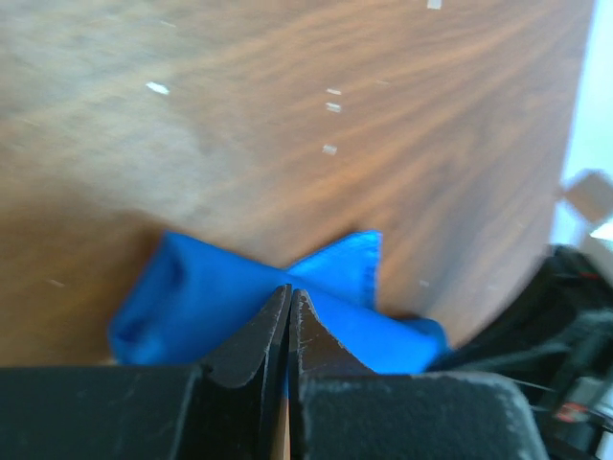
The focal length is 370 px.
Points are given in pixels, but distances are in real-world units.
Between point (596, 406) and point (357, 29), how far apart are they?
0.263m

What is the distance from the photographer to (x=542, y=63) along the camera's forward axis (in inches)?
13.85

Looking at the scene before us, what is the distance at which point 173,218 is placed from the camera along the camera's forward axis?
136 mm

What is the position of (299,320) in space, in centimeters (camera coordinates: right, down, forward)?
(-0.4, 2.5, 10.5)

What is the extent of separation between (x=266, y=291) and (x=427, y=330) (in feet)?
0.576

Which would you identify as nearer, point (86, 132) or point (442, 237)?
point (86, 132)

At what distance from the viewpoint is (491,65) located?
0.278 meters

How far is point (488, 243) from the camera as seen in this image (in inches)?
15.26

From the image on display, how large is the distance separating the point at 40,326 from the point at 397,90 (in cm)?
19.2

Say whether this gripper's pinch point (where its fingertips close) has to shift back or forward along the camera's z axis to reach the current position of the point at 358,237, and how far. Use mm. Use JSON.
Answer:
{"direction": "forward", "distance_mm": 62}

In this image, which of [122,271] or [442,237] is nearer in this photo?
[122,271]

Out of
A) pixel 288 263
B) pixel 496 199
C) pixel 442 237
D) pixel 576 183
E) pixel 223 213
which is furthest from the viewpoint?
pixel 496 199

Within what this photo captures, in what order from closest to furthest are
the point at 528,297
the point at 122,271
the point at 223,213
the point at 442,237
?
the point at 122,271
the point at 223,213
the point at 528,297
the point at 442,237

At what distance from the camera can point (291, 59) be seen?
15.1 cm

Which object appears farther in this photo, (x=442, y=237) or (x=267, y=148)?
(x=442, y=237)

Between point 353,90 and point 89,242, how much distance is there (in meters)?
0.133

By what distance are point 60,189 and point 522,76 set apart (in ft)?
1.177

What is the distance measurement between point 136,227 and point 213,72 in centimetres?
6.0

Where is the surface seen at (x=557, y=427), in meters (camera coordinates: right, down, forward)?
(0.168, 0.133, 0.252)

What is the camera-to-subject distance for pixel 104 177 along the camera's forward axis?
0.379 feet

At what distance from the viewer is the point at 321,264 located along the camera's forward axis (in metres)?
0.196

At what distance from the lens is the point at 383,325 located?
225 mm

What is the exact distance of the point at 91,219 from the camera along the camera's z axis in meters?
0.116

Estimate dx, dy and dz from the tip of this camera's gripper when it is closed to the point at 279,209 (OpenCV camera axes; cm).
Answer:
(-0.7, -3.5, 2.2)

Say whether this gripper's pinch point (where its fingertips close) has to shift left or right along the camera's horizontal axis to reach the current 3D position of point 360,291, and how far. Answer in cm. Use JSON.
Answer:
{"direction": "right", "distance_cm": 3.7}

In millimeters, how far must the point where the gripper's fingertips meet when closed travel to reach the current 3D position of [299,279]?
35

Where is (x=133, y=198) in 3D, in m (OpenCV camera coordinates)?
(-0.060, -0.011, 0.124)
